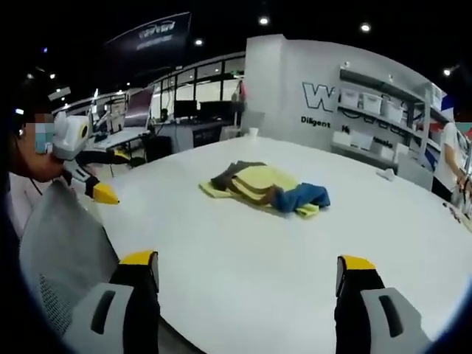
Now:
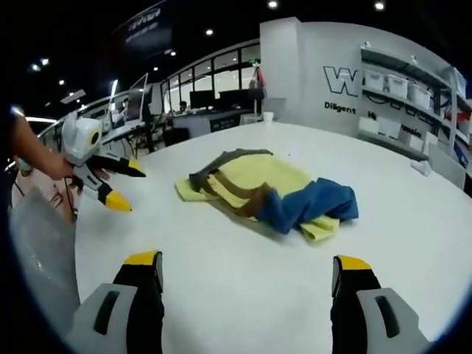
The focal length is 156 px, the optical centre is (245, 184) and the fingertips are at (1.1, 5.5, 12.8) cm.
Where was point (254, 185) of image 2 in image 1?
[266, 186]
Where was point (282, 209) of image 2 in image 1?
[288, 199]
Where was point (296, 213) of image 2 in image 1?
[294, 201]
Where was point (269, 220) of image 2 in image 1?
[279, 206]
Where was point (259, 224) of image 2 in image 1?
[270, 208]
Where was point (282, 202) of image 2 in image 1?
[286, 195]
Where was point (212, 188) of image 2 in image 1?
[238, 188]
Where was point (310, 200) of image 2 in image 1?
[301, 194]
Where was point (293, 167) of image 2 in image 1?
[285, 175]
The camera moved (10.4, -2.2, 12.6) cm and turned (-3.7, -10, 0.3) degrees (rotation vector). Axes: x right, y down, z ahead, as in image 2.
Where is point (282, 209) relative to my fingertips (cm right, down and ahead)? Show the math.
Same point in image 1: (288, 199)
Lens distortion: small
Without the rotation = (288, 199) rotated by (3.7, 10, -0.3) degrees = (319, 189)
Disparity in x = 319 − 282 = 37 px
Pixels from centre = 319 − 245 = 74 px
Depth = (focal length × move right − pixels from centre × move ahead) ÷ disparity = (156 × 10.4 − 74 × 12.6) ÷ 37 = (1622.4 − 932.4) ÷ 37 = 690 ÷ 37 = 18.6 cm
Right of the camera ≈ 4.6 cm
Down from the camera ≈ 3.1 cm
From the fingertips = (right, down, depth) − fingertips = (4.6, 3.1, 18.6) − (1.1, 5.5, 12.8) = (3.5, -2.4, 5.8) cm
Is that point where the fingertips would close? no
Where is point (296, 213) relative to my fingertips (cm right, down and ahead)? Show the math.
Same point in image 1: (294, 201)
Lens distortion: small
Without the rotation = (294, 201) rotated by (3.7, 10, -0.3) degrees = (326, 191)
Disparity in x = 326 − 296 = 30 px
Pixels from centre = 326 − 245 = 81 px
Depth = (focal length × move right − pixels from centre × move ahead) ÷ disparity = (156 × 10.4 − 81 × 12.6) ÷ 30 = (1622.4 − 1020.6) ÷ 30 = 601.8 ÷ 30 = 20.1 cm
Right of the camera ≈ 7.0 cm
Down from the camera ≈ 3.9 cm
From the fingertips = (right, down, depth) − fingertips = (7.0, 3.9, 20.1) − (1.1, 5.5, 12.8) = (5.9, -1.6, 7.3) cm
Is that point where the fingertips would close? no
